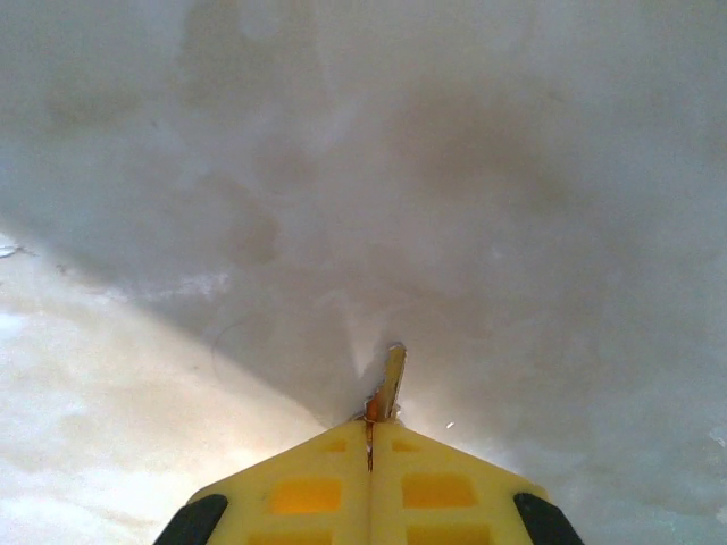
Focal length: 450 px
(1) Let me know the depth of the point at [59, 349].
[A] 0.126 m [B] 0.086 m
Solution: [B]
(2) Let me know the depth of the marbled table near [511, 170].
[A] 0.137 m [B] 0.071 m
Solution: [B]
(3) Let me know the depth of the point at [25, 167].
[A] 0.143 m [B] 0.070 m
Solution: [B]
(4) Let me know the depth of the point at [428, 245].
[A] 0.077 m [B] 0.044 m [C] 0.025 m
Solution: [A]
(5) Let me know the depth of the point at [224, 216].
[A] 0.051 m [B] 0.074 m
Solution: [B]
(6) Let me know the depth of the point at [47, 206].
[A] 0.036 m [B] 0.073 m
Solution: [B]
